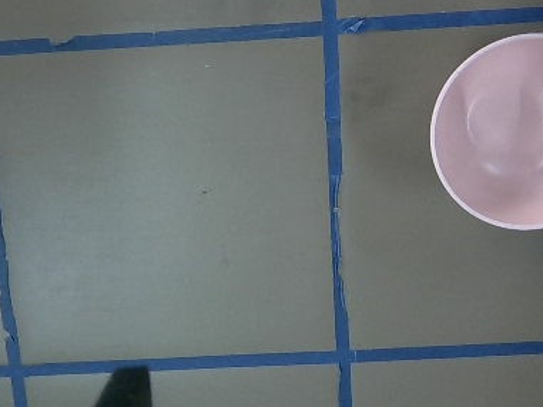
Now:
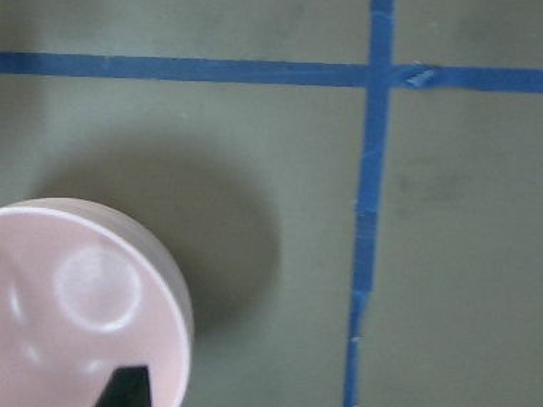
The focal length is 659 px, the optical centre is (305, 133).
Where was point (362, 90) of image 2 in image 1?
[321, 37]
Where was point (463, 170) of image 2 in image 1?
[390, 83]
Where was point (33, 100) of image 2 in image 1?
[106, 66]
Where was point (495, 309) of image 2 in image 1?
[422, 176]
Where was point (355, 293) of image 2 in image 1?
[332, 177]
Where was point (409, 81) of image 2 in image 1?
[349, 29]
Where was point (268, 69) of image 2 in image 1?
[259, 30]
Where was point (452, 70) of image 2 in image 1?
[375, 19]
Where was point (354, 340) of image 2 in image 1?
[335, 210]
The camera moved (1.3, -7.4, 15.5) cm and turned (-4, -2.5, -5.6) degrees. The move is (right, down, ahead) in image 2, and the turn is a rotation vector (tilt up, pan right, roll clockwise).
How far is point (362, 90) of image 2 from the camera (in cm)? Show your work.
Same point in image 1: (321, 37)
Lens distortion: small
Without the rotation = (321, 37) rotated by (4, 2.5, 5.6) degrees = (362, -7)
Shift in y = -7 − 90 = -97 px
Pixels from centre = -7 − 133 = -140 px
Depth = (focal length × move down − pixels from centre × move ahead) / shift = (659 × (-7.4) − (-140) × 15.5) / (-97) = (-4876.6 − (-2170)) / (-97) = -2706.6 / (-97) = 27.9 cm
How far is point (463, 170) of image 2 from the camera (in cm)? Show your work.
Same point in image 1: (390, 83)
Lens distortion: small
Without the rotation = (390, 83) rotated by (4, 2.5, 5.6) degrees = (427, 46)
Shift in y = 46 − 170 = -124 px
Pixels from centre = 46 − 133 = -87 px
Depth = (focal length × move down − pixels from centre × move ahead) / shift = (659 × (-7.4) − (-87) × 15.5) / (-124) = (-4876.6 − (-1348.5)) / (-124) = -3528.1 / (-124) = 28.5 cm
